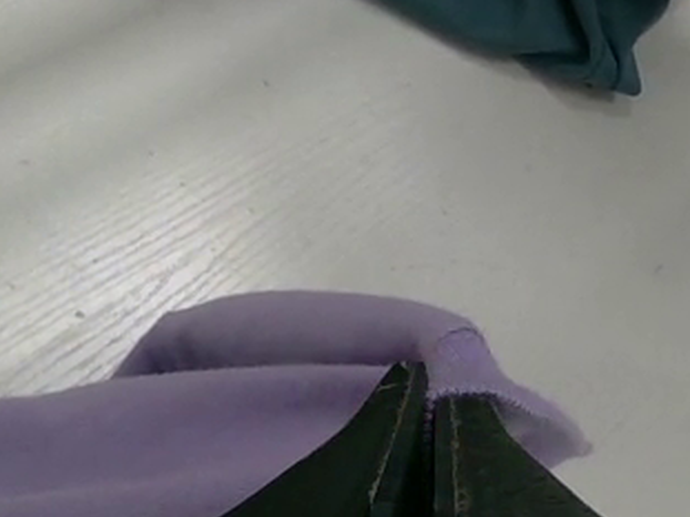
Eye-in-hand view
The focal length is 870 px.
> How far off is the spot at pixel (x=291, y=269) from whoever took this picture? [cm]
It's 34.8 centimeters away.
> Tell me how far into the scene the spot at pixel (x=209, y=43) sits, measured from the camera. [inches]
Looks like 15.1 inches.
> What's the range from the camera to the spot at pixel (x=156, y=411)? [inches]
10.2 inches from the camera.
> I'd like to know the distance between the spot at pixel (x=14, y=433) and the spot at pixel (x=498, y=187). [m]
It's about 0.219 meters.
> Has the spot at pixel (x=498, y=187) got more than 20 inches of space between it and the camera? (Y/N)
N
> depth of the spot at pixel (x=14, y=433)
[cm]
I'd say 26.2 centimeters.
